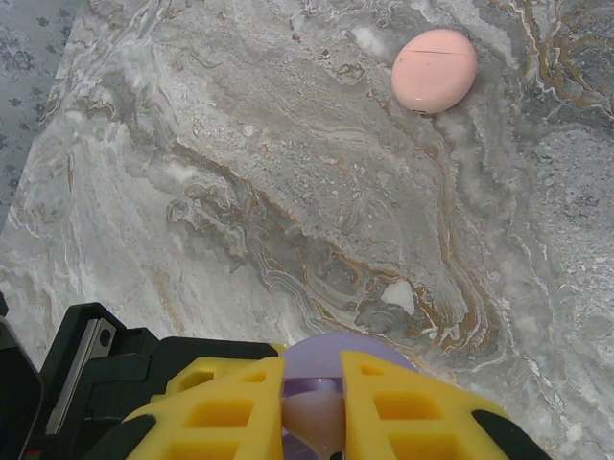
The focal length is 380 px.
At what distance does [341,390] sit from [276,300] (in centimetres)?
18.4

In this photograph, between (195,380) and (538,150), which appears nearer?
(195,380)

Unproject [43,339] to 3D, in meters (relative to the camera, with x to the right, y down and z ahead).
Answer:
(-0.295, 0.122, 0.413)

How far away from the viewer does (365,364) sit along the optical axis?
8.3 centimetres

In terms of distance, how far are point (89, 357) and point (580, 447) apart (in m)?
0.22

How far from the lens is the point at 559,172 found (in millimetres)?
196

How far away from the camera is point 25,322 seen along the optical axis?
438 millimetres

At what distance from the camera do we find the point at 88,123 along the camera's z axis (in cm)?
43.3

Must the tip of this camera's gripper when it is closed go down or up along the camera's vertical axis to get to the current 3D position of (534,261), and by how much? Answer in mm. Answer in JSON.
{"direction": "up", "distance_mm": 19}

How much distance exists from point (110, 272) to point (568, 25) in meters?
0.41

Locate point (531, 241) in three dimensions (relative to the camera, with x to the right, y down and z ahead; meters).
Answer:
(0.119, 0.006, 0.198)

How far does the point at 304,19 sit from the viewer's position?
0.973ft

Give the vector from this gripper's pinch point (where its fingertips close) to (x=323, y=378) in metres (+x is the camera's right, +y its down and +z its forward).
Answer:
(0.003, 0.002, 0.001)

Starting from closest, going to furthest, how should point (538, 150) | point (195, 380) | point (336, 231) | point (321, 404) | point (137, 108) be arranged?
1. point (321, 404)
2. point (195, 380)
3. point (538, 150)
4. point (336, 231)
5. point (137, 108)

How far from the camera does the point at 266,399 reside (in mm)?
69

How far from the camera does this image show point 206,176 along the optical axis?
325mm

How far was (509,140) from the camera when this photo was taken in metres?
0.21

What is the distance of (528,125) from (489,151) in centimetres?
2.4

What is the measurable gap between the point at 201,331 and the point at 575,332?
9.84 inches

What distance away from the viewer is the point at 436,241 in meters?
0.22

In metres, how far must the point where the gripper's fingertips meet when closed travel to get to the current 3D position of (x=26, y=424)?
0.08

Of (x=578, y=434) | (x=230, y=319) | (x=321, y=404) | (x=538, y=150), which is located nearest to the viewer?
(x=321, y=404)

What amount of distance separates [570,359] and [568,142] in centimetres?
11.2

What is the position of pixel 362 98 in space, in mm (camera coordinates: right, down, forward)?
(38, -92, 261)

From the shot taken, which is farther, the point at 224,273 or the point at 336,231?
the point at 224,273

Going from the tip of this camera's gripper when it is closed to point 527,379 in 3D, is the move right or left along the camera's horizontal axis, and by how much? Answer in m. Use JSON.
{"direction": "right", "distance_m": 0.111}
